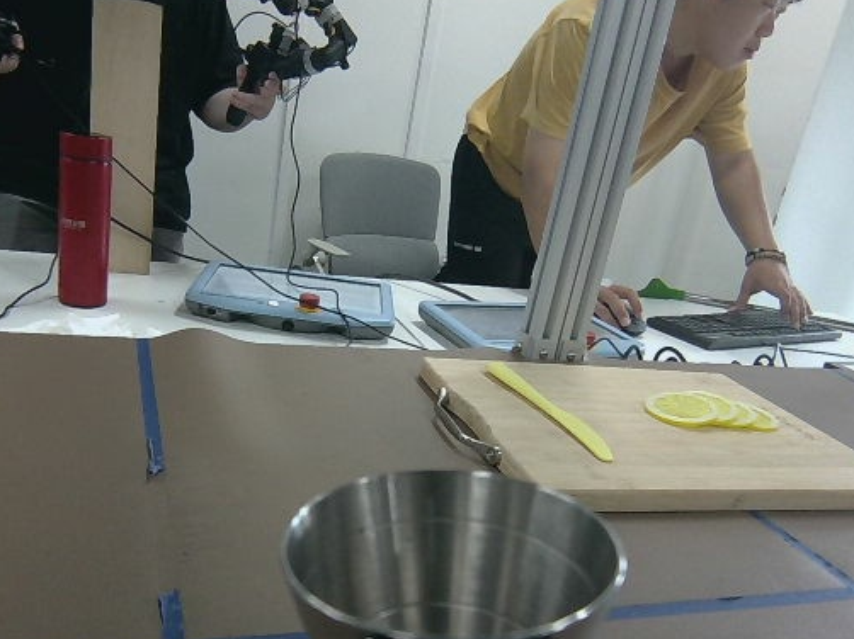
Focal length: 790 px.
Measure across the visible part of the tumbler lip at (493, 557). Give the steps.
True size ~ 8.3 cm
Opposite edges: (281, 557), (626, 557)
Apparent size = 626 - 281 = 345 px
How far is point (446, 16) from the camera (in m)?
2.521
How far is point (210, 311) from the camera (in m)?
1.094
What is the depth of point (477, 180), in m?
1.859
